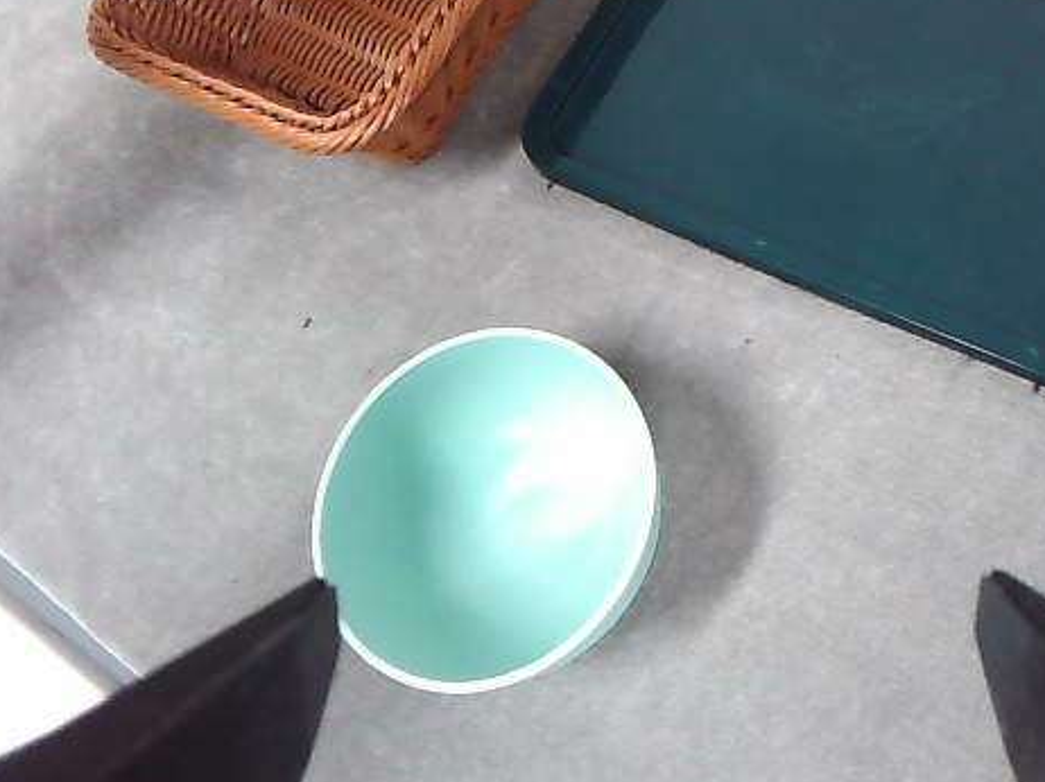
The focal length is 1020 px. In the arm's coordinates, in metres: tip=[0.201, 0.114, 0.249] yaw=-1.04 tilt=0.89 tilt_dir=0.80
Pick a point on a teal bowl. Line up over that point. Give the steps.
Teal bowl: at (485, 505)
Where the gripper would land: (885, 780)
Error right in the image ~ -0.141 m
Error up in the image ~ 0.100 m
Image right, in the arm's axes = (cos(yaw), sin(yaw)) = (cos(-1.04), sin(-1.04)) = (0.506, -0.862)
Image up, in the arm's axes = (-sin(yaw), cos(yaw)) = (0.862, 0.506)
Move = error right * image right + error up * image up = -0.141 * (0.506, -0.862) + 0.100 * (0.862, 0.506) = (0.015, 0.172) m
Goal = tip + move = (0.201, 0.114) + (0.015, 0.172) = (0.216, 0.286) m
Length of the move = sqrt(0.015**2 + 0.172**2) = 0.173 m
Lined up before the move (within 0.02 m)? 0.173 >= 0.02, so no
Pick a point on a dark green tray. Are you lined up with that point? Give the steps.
Dark green tray: at (912, 127)
Where the gripper would land: (885, 780)
Error right in the image ~ 0.035 m
Error up in the image ~ 0.233 m
Image right, in the arm's axes = (cos(yaw), sin(yaw)) = (cos(-1.04), sin(-1.04)) = (0.506, -0.862)
Image up, in the arm's axes = (-sin(yaw), cos(yaw)) = (0.862, 0.506)
Move = error right * image right + error up * image up = 0.035 * (0.506, -0.862) + 0.233 * (0.862, 0.506) = (0.219, 0.088) m
Goal = tip + move = (0.201, 0.114) + (0.219, 0.088) = (0.420, 0.202) m
Length of the move = sqrt(0.219**2 + 0.088**2) = 0.236 m
Lined up (within 0.02 m)? 0.236 >= 0.02, so no
